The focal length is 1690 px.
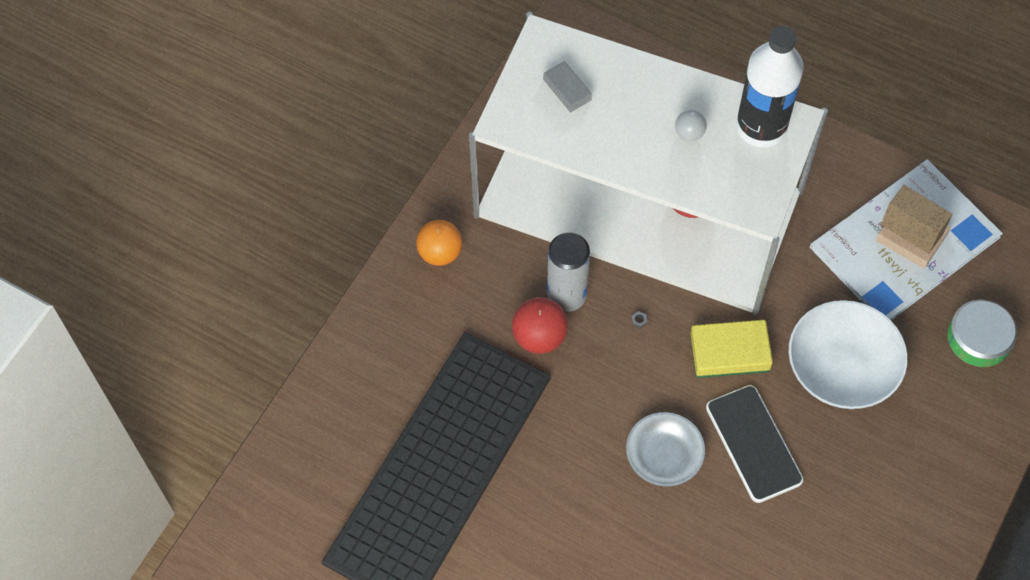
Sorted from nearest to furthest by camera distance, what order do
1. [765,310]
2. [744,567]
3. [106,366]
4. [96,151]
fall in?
[744,567], [765,310], [106,366], [96,151]

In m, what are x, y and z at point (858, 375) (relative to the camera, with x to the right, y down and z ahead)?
(0.448, 0.112, 2.206)

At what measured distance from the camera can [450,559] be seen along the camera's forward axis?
2.10 m

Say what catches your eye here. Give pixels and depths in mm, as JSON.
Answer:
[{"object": "phone", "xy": [754, 444], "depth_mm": 2161}, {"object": "sponge", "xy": [730, 348], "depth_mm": 2196}]

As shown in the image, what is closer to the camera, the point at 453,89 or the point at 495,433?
the point at 495,433

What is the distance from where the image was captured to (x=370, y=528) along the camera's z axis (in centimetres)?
210.9

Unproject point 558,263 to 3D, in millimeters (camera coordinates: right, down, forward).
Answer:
(55, -34, 2136)

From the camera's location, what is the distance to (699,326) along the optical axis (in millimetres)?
2210

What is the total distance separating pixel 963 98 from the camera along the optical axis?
11.207 ft

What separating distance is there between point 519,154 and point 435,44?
141.0 cm

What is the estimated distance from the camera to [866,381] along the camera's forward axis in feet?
7.22

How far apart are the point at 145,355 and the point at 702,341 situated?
1357 millimetres

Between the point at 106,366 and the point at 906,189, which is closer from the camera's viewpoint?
the point at 906,189

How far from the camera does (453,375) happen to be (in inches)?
86.43

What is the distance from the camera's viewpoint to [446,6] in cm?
352.1

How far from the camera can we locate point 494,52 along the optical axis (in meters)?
3.47

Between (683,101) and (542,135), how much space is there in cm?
18.5

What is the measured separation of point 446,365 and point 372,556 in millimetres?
273
